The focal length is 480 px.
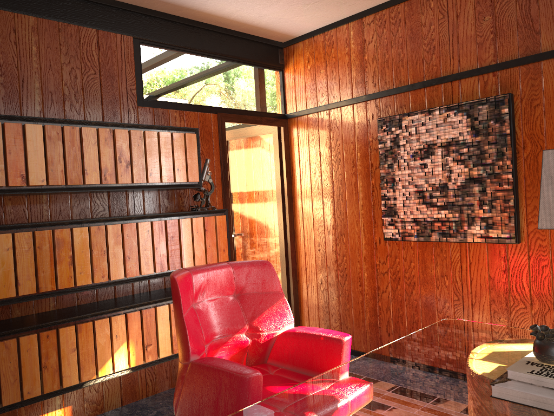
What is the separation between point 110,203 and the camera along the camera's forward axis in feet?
9.92

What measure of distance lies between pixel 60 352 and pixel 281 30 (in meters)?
2.77

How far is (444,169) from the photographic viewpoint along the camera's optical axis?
3.07m

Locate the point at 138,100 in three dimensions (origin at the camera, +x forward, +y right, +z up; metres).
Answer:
(3.18, -0.92, 0.71)

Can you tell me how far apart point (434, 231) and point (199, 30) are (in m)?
2.20

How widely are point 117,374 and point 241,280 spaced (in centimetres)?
102

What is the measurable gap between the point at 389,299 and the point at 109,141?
2.19 meters

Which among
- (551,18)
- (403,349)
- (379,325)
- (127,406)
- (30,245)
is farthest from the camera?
(379,325)

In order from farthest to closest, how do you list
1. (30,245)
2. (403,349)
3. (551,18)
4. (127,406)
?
(127,406) → (551,18) → (30,245) → (403,349)

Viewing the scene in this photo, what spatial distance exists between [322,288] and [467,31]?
2.17 metres

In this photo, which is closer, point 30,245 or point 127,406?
point 30,245

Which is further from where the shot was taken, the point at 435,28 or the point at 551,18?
the point at 435,28

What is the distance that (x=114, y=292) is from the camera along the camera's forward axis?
3.03 meters

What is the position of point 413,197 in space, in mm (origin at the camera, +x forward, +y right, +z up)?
(3222, 914, 67)

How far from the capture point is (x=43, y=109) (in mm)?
2766

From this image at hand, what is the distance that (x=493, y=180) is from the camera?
2.85 meters

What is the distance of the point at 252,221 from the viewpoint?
4368mm

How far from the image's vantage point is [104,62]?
9.91 feet

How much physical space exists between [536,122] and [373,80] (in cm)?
117

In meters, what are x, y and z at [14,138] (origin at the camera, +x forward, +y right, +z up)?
(2.37, -1.30, 0.34)

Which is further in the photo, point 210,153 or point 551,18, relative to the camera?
point 210,153

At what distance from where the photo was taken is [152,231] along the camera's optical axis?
9.44 feet

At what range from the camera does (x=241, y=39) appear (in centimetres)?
380
